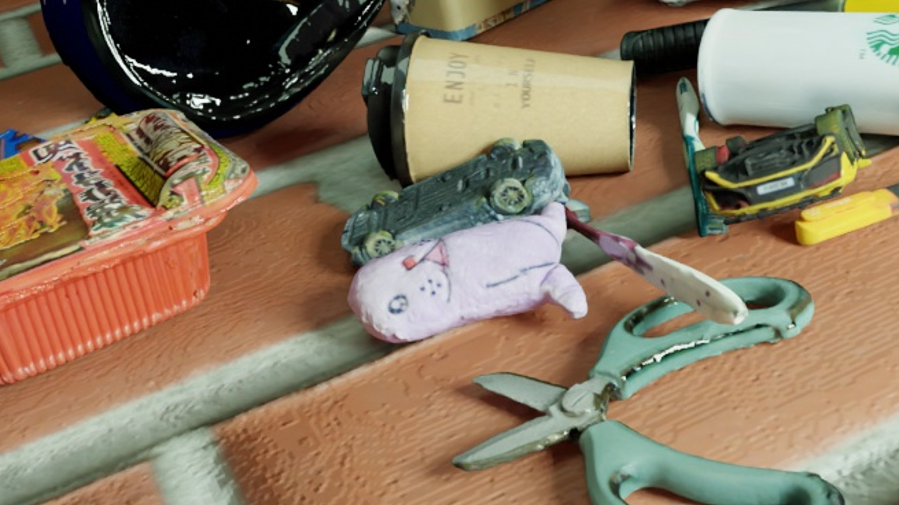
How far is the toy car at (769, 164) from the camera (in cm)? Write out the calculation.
Edges: (701, 193), (863, 142)
True size across the line of sight ≈ 8.0 cm
Size in the image = √((863 − 701)² + (193 − 142)²) = 170 px
Focal length ≈ 1260 px
Distance = focal length × true size / size in the image = 1260 × 8.0 / 170 = 59.3 cm
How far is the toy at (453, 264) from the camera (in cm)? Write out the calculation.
Edges: (348, 303), (561, 255)
True size across the line of sight ≈ 10.0 cm
Size in the image = √((561 − 348)² + (303 − 255)²) = 218 px
Distance = focal length × true size / size in the image = 1260 × 10.0 / 218 = 57.8 cm
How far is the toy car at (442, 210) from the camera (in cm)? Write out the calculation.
Edges: (341, 235), (563, 168)
True size across the line of sight ≈ 11.9 cm
Size in the image = √((563 − 341)² + (235 − 168)²) = 232 px
Distance = focal length × true size / size in the image = 1260 × 11.9 / 232 = 64.6 cm
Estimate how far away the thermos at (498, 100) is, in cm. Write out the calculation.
Edges: (366, 110), (635, 110)
True size across the line of sight ≈ 14.9 cm
Size in the image = 635 − 366 = 269 px
Distance = focal length × true size / size in the image = 1260 × 14.9 / 269 = 69.8 cm
